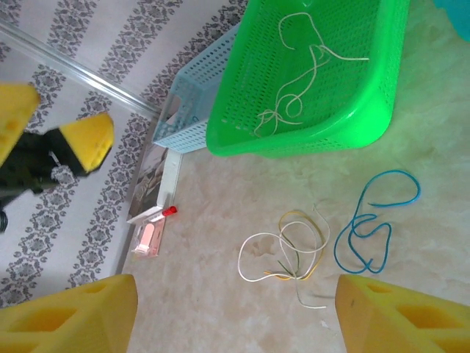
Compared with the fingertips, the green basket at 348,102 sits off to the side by 9.4 centimeters right.
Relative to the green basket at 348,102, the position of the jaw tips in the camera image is lower.
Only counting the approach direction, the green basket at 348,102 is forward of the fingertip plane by 17.4 centimeters.
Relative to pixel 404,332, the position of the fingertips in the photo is higher.
